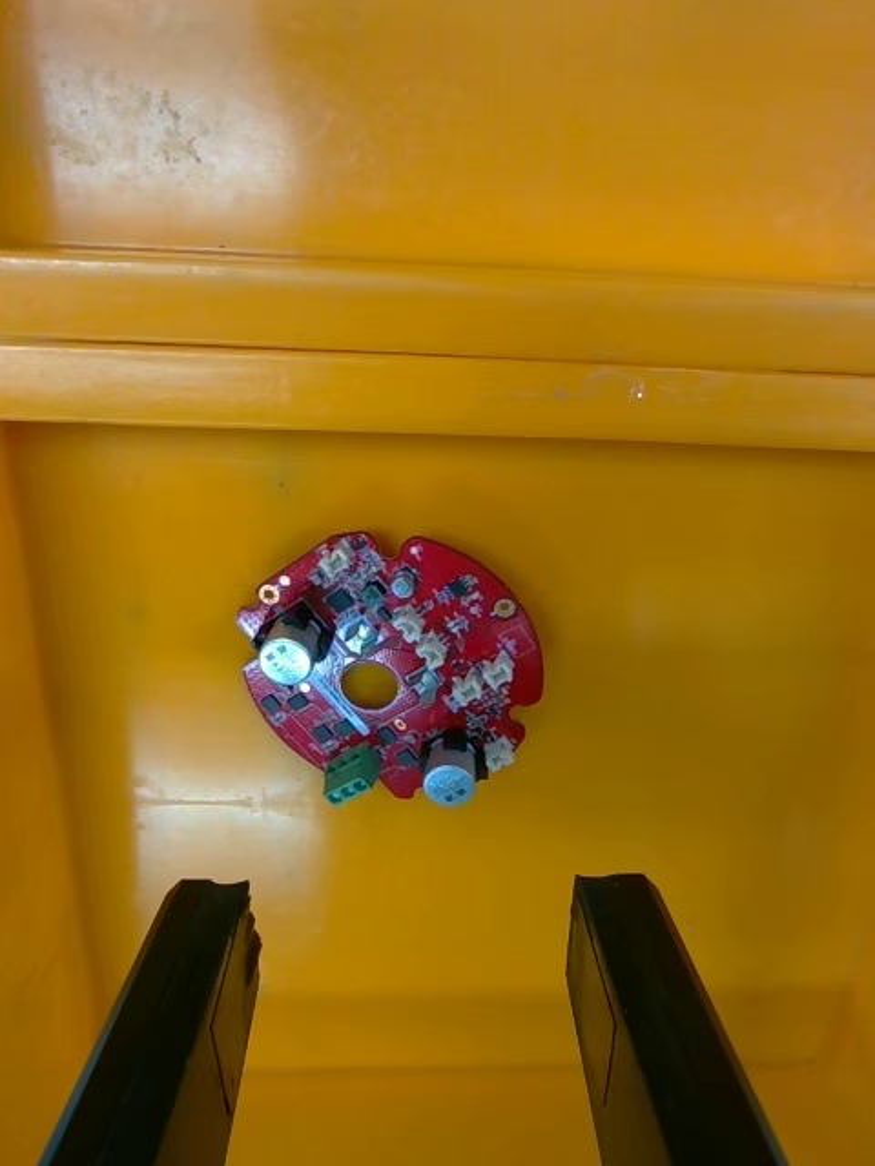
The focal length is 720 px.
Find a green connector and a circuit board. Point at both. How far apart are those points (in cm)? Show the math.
Green connector: at (354, 771), depth ≈ 22.3 cm
Circuit board: at (447, 638), depth ≈ 21.3 cm
Offset across the image ≈ 5.1 cm
Depth offset = 22.3 - 21.3 = 1.0 cm
Total distance = √(offset across the image² + depth offset²) = √(5.1² + 1.0²) = 5.2 cm
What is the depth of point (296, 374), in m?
0.137
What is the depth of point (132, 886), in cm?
25.6
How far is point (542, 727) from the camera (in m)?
0.239
